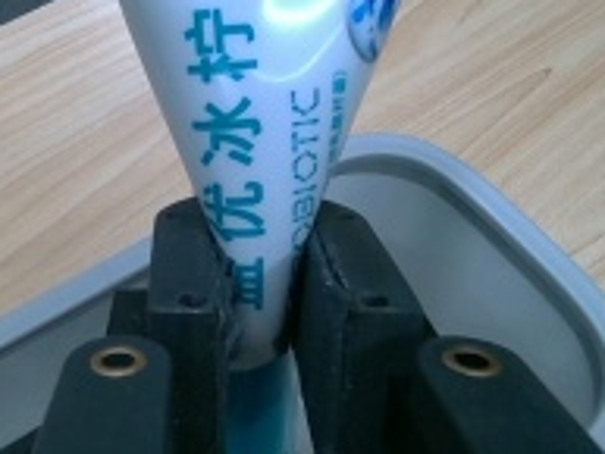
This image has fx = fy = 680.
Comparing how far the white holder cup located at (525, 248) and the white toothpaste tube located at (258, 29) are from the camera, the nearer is the white toothpaste tube.
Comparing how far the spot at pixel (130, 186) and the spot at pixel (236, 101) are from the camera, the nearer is the spot at pixel (236, 101).
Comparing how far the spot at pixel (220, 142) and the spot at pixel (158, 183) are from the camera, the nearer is the spot at pixel (220, 142).
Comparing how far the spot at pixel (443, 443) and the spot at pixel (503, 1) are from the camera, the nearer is the spot at pixel (443, 443).
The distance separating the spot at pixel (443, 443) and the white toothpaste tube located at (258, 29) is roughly 46 mm.
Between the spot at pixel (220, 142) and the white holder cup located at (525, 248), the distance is 80 mm.
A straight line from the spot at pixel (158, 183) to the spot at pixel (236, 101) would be 204 mm long.
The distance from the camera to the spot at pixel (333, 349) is 82 mm.
